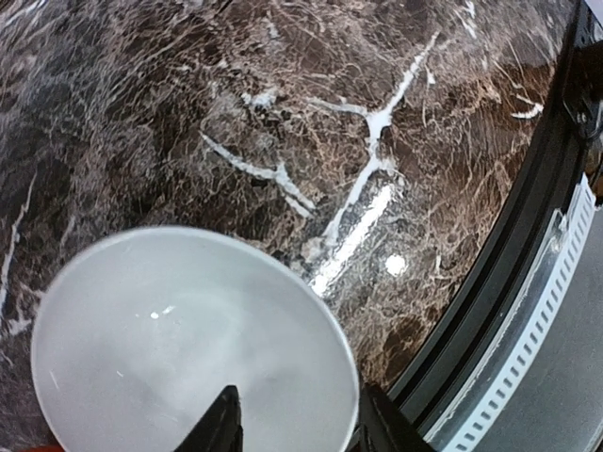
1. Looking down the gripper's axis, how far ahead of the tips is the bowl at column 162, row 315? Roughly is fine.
5 centimetres
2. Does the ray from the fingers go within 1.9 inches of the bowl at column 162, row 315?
No
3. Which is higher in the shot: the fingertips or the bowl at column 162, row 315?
The bowl at column 162, row 315
